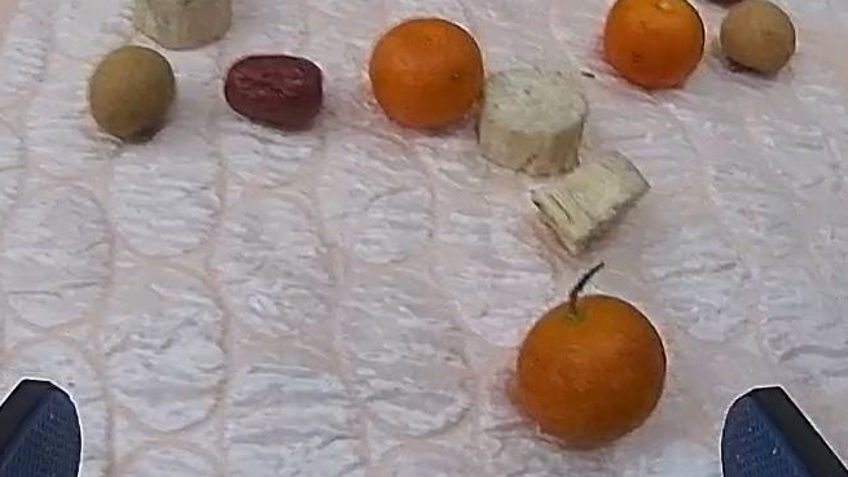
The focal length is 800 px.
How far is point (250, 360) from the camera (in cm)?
17.5
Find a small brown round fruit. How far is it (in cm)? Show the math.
Pixel: (133, 87)
Opposite edges: (110, 134), (152, 50)
Size in the image = √((152 − 110)² + (134 − 50)²) = 94 px
Real size ≈ 2.6 cm
Distance from the camera = focal length × real size ÷ size in the image = 800 × 2.6 ÷ 94 = 22.1 cm
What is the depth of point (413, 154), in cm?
22.4
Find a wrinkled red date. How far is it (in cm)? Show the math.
Pixel: (277, 92)
Opposite edges: (224, 92), (323, 92)
Size in the image = 323 − 224 = 99 px
Real size ≈ 2.7 cm
Distance from the camera = focal length × real size ÷ size in the image = 800 × 2.7 ÷ 99 = 21.8 cm
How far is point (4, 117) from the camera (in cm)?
21.1
